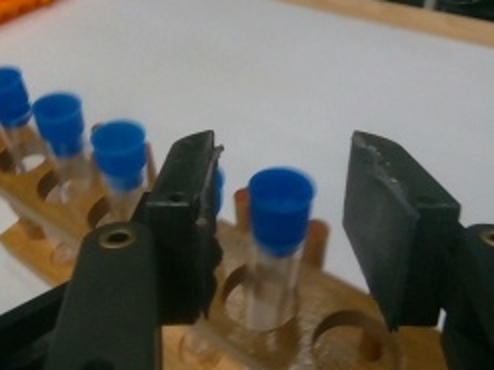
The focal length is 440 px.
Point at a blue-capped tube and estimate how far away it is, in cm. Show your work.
Pixel: (117, 139)
Opposite edges: (103, 172), (145, 169)
Size in pixels = √((145 - 103)² + (172 - 169)²) = 42 px
Actual size ≈ 1.3 cm
Distance from the camera = focal length · actual size / size in pixels = 440 · 1.3 / 42 = 13.6 cm
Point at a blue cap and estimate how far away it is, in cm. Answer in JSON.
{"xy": [1, 85], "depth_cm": 15.3}
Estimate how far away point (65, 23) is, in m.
0.479
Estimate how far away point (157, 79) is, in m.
0.382
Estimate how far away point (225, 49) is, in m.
0.416
